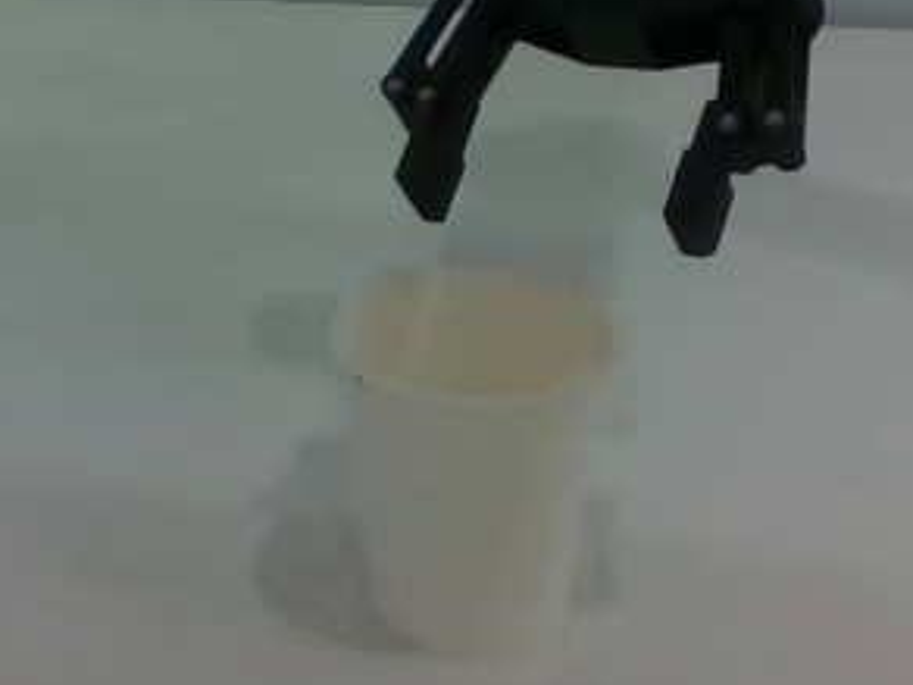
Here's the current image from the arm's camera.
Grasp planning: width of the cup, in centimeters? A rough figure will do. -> 6 cm
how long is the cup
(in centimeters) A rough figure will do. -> 10 cm
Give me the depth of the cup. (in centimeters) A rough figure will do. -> 45 cm
